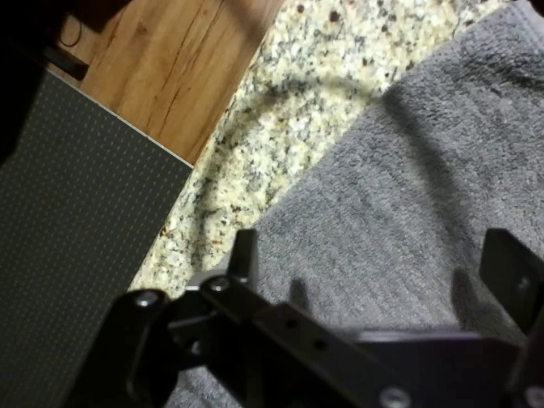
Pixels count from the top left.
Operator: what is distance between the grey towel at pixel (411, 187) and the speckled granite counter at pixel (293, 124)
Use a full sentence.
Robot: The segment joining the grey towel at pixel (411, 187) and the speckled granite counter at pixel (293, 124) has a length of 8.7 centimeters.
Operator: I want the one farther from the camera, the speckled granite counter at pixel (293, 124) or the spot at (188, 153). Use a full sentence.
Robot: In terms of distance to the camera, between the speckled granite counter at pixel (293, 124) and the spot at (188, 153) the larger belongs to the spot at (188, 153).
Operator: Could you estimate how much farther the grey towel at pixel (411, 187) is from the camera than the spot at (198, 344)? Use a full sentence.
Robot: The distance from the camera to the grey towel at pixel (411, 187) exceeds that to the spot at (198, 344) by 14.5 centimeters.
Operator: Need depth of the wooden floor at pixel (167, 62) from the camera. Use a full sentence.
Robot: Relative to the camera, the wooden floor at pixel (167, 62) sits at a depth of 121.0 centimeters.
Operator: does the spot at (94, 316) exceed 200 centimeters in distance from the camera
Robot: no
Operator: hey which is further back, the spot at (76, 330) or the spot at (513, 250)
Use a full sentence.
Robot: As for the spot at (76, 330) and the spot at (513, 250), the farther away is the spot at (76, 330).
